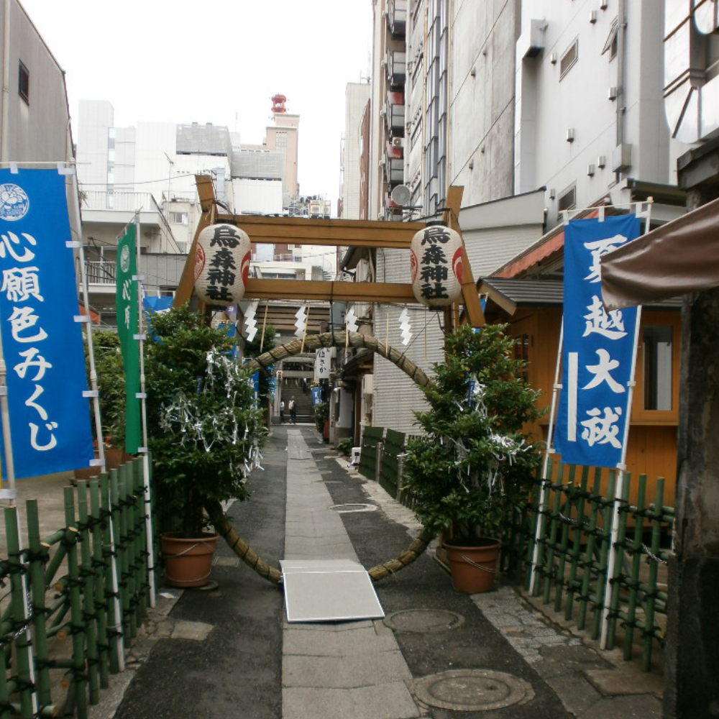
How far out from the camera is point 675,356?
1090 cm

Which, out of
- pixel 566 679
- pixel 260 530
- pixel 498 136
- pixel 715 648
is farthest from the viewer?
pixel 498 136

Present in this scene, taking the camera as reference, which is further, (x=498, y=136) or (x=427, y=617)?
(x=498, y=136)

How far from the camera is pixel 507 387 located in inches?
358

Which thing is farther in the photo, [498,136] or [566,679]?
[498,136]

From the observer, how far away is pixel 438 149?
1138 inches

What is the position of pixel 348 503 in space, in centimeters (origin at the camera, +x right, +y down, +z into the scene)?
(-25, 321, 1709)

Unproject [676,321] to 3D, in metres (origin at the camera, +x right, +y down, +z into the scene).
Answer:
(4.49, -0.54, 10.87)

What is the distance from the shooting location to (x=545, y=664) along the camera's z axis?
6.61 m

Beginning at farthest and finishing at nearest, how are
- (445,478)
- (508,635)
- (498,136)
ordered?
1. (498,136)
2. (445,478)
3. (508,635)

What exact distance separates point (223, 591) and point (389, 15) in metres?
38.5

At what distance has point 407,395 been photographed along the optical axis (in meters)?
20.4

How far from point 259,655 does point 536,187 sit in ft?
44.3

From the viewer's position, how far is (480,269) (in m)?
17.9

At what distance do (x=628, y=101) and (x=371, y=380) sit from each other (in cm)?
1528

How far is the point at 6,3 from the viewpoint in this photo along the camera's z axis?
15.5m

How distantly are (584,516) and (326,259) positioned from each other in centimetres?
7252

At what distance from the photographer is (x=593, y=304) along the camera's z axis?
289 inches

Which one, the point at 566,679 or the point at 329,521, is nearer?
the point at 566,679

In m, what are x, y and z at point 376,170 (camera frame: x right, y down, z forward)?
(1.00, -11.24, 45.53)

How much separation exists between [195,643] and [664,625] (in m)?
4.32

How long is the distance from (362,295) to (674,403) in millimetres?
4750

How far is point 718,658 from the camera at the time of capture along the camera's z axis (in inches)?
205
